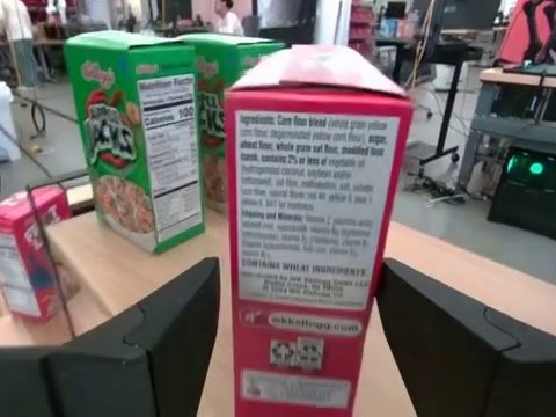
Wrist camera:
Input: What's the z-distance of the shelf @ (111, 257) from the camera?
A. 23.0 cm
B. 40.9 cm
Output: A
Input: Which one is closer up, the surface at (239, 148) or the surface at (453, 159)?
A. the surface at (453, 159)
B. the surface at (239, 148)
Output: B
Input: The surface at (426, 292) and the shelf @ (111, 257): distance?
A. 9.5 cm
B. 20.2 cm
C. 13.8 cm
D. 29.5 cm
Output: B
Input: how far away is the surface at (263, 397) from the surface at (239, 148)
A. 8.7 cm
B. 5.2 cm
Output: A
